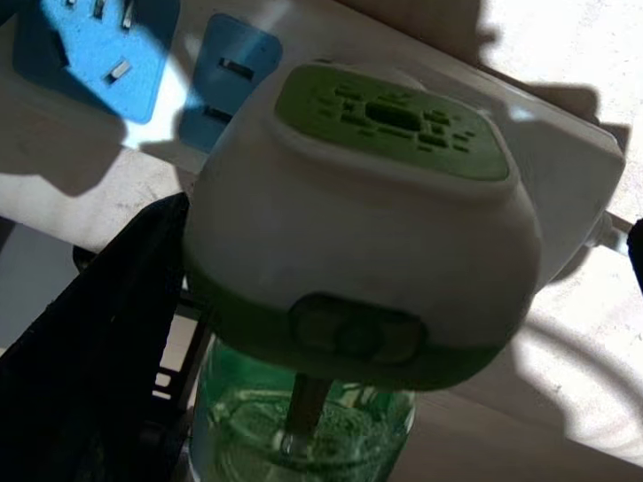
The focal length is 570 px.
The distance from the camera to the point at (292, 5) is 15.6 centimetres.
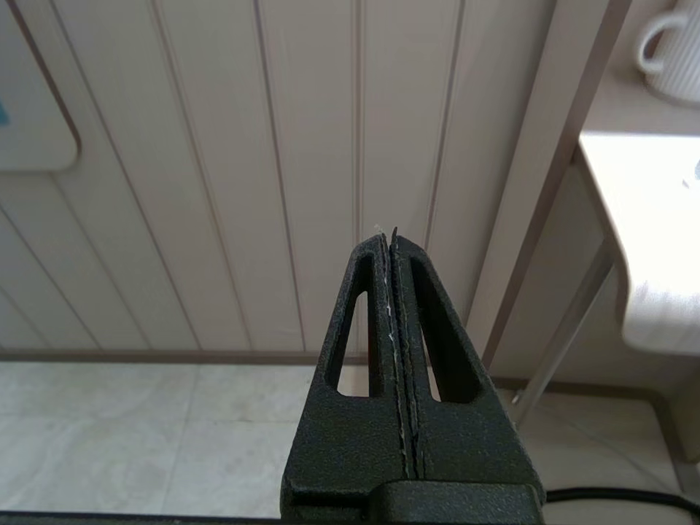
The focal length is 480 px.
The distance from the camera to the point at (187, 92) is 67.5 centimetres.
